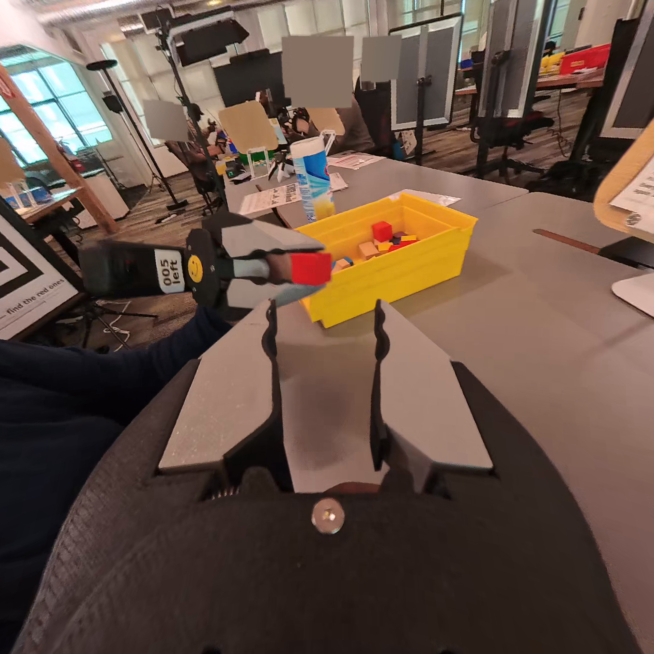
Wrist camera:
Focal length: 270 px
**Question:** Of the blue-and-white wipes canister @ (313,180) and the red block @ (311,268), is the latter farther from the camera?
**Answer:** no

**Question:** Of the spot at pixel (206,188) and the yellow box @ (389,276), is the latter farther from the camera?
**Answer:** no

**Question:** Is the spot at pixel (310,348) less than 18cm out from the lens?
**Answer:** no

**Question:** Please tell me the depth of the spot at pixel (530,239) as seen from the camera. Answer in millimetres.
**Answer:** It's about 538mm away.

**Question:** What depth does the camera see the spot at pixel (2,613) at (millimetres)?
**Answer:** Its depth is about 164mm.

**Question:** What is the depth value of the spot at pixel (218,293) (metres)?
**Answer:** Somewhere near 0.251m.

